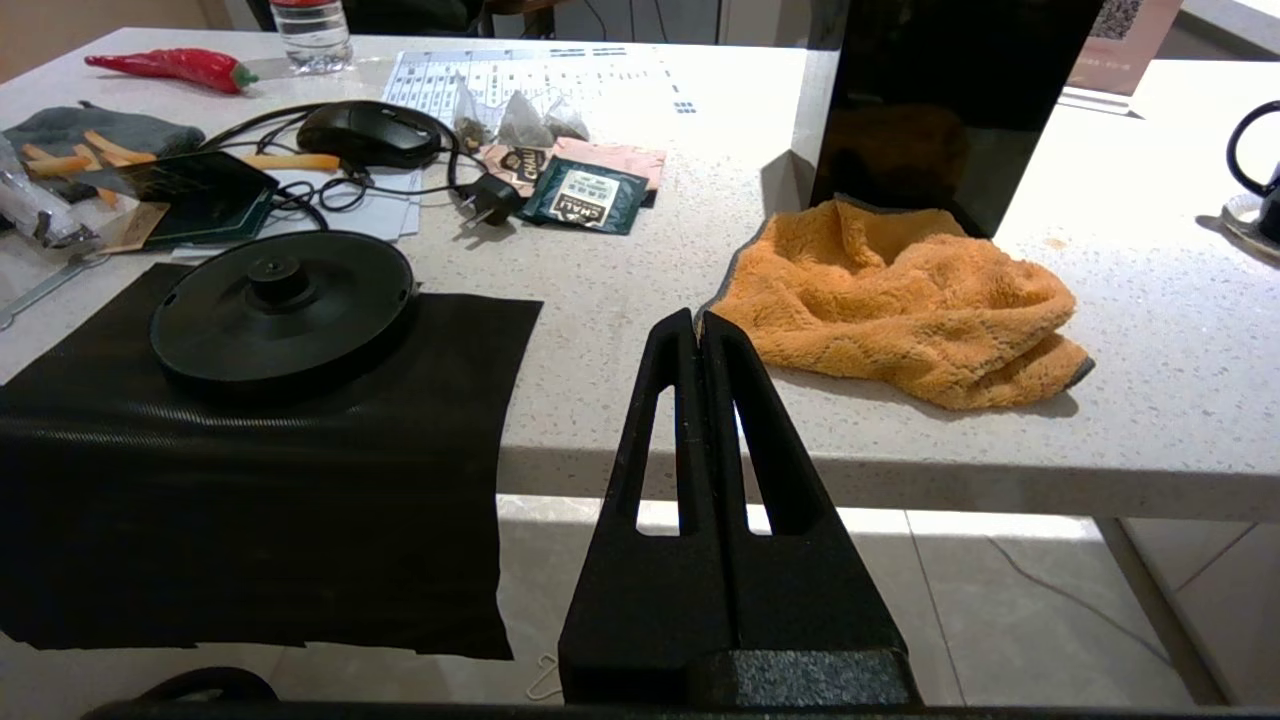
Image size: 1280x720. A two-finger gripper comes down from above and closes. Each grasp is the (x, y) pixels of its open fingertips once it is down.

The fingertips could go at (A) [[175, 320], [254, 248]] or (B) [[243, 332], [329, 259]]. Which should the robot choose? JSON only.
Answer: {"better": "B", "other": "misses"}

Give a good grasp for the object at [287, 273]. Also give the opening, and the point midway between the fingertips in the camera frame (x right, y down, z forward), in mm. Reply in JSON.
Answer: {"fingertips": [[239, 292], [334, 289]], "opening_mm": 50, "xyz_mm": [-191, -46, 359]}

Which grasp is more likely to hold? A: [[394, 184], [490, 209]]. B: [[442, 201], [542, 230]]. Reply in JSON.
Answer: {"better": "B", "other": "finger_hits_object"}

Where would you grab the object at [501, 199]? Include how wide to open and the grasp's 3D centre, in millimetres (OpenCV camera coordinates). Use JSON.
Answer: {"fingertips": [[461, 221], [530, 208]], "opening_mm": 48, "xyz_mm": [-97, -109, 451]}

